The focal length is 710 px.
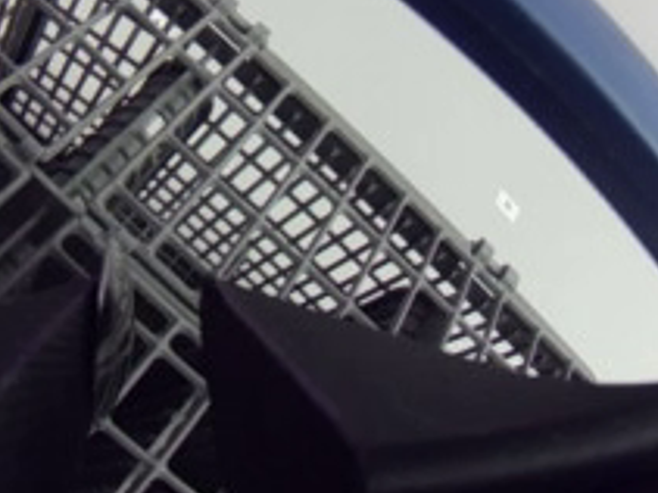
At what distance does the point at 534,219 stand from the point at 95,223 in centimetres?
35.2

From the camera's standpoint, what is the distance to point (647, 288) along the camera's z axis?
49.7cm

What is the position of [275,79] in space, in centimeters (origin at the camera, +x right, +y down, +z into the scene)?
(-1.3, -4.3, 18.2)

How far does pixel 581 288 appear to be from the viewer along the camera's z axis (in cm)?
44.4

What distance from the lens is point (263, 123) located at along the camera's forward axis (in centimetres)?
17.5

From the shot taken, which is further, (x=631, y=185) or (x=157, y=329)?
(x=157, y=329)

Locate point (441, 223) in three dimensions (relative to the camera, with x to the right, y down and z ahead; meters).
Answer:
(0.031, -0.006, 0.195)

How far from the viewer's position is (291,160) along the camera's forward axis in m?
0.18

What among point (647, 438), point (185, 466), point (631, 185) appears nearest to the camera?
point (647, 438)

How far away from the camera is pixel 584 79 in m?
0.07

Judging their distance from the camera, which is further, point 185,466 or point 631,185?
point 185,466

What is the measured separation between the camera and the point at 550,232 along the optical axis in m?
0.45

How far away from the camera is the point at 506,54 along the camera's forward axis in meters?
0.07

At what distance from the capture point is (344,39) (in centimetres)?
39.7

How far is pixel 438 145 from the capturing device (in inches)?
16.07

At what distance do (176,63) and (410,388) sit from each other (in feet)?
0.43

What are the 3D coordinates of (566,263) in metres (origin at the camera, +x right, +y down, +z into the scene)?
(0.154, 0.016, 0.444)

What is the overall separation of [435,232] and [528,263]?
24.4 centimetres

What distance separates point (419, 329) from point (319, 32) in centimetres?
24.5

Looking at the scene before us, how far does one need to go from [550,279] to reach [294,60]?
0.21 metres

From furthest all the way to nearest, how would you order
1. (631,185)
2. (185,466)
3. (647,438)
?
(185,466) → (631,185) → (647,438)

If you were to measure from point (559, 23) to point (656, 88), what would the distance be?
17 millimetres
